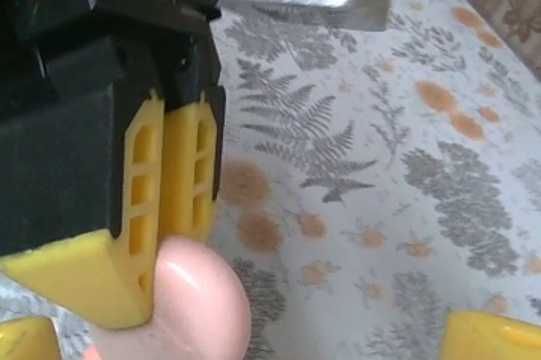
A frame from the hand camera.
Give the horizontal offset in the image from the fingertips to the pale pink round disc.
left by 2 cm

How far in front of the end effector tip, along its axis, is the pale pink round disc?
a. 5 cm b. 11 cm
a

